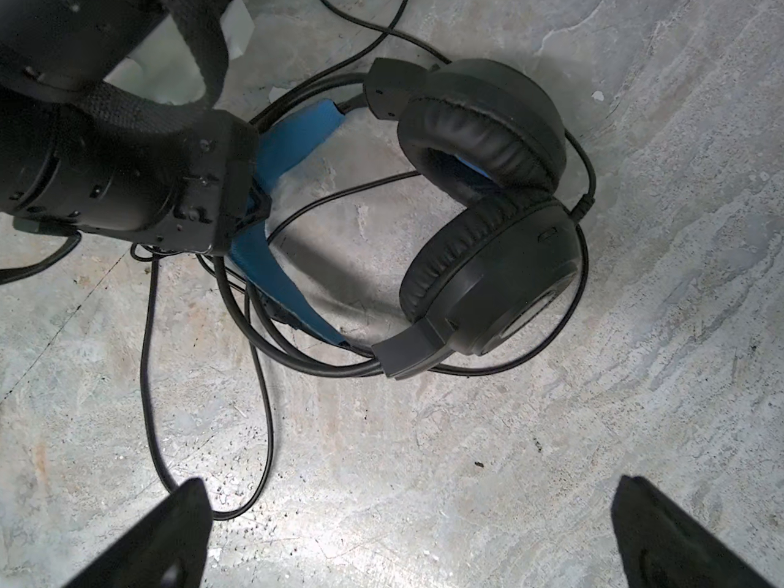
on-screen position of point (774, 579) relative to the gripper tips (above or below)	Below.
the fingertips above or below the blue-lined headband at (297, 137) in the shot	Below.
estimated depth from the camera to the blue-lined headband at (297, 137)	28.1 cm.
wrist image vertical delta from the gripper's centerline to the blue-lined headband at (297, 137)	3.3 cm up.
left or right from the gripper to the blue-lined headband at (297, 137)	Left.
